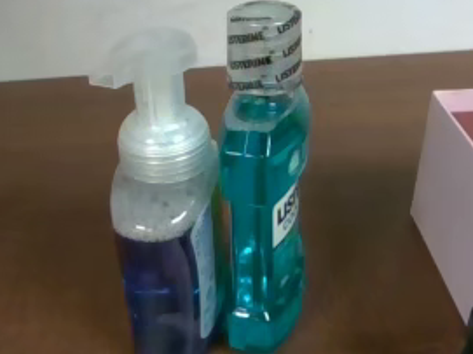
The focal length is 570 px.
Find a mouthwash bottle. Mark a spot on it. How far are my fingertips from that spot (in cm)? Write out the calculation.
Where the fingertips would meet: at (186, 339), depth ≈ 9.5 cm
Mouthwash bottle: at (266, 129), depth ≈ 24.2 cm
Ahead = object depth - fingertip depth = 24.2 - 9.5 = 14.7 cm
Right of the fingertips ≈ 3.3 cm
Down from the fingertips ≈ -3.8 cm
Distance = √(ahead² + right² + down²) = √(14.7² + 3.3² + (-3.8)²) = 15.5 cm
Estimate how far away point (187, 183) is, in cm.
24.7
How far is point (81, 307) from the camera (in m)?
0.330
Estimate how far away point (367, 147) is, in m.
0.465
